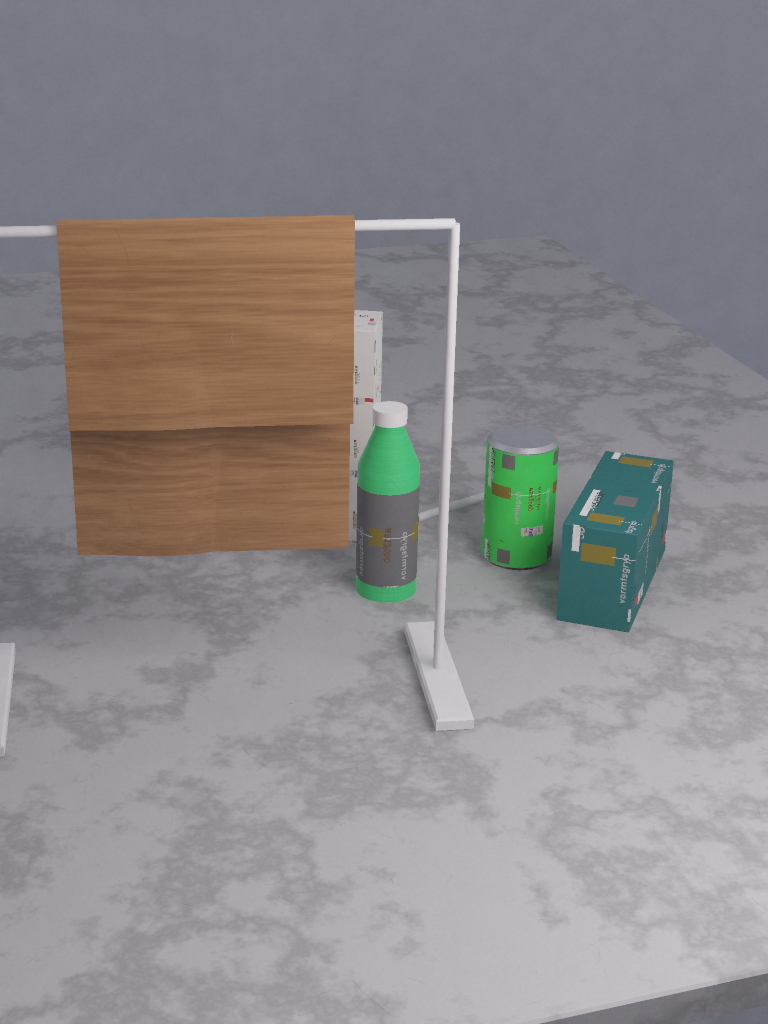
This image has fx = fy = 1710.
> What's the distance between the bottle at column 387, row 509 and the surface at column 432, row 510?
0.20 m.
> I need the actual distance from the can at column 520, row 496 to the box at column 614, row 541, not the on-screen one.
0.13 m.
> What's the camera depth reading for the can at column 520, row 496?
1.55 m.
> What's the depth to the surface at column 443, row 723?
1.32 m.
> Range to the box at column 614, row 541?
1.45 m.
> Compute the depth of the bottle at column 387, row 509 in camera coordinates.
1.48 m.
